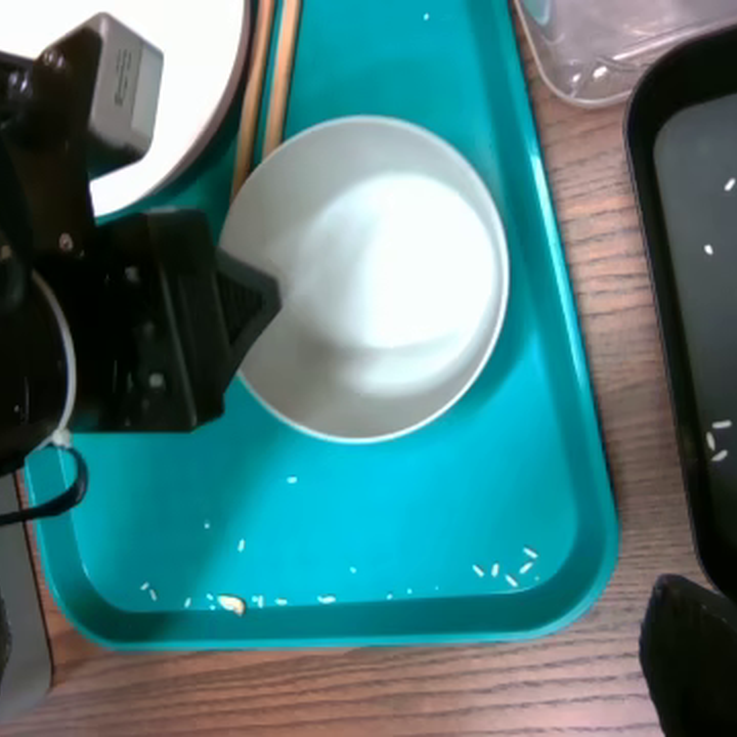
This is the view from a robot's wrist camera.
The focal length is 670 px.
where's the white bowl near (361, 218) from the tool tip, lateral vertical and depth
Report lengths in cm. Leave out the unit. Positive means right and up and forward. 1.5, 1.0, 21.4
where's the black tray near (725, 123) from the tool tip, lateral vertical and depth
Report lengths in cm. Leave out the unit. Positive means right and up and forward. 14.3, 5.2, 17.9
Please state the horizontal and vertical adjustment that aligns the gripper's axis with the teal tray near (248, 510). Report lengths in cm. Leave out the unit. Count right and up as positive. -3.7, -13.1
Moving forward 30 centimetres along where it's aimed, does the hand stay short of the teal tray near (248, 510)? No.
